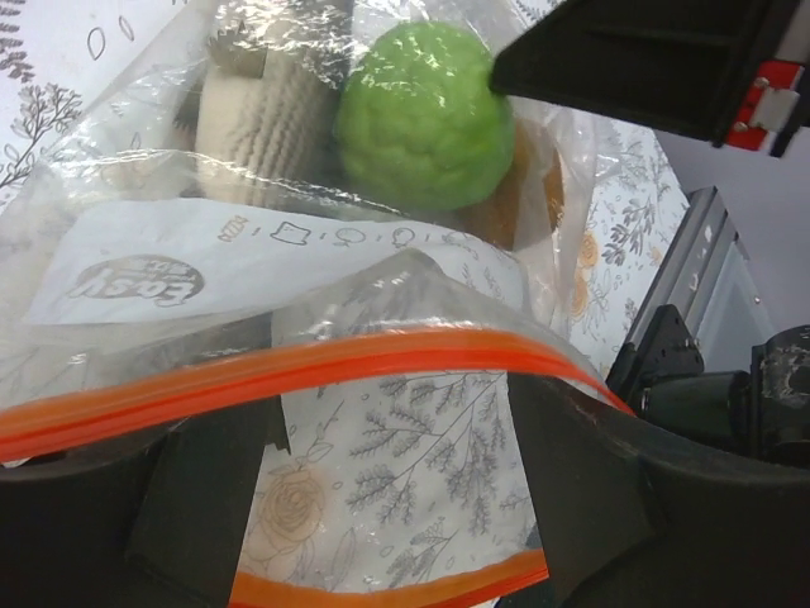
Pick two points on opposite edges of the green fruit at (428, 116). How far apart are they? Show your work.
Physical size ≈ 6.7 cm
Edge pixels: (338, 116), (511, 116)
Size in pixels = 511 - 338 = 173 px
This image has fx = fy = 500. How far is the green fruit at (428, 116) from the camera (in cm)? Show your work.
Depth = focal length × physical size / size in pixels = 500 × 6.7 / 173 = 19.4 cm
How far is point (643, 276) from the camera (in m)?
0.385
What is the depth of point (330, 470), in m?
0.197
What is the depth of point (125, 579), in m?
0.071
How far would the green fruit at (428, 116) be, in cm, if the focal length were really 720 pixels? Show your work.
Depth = focal length × physical size / size in pixels = 720 × 6.7 / 173 = 27.9 cm
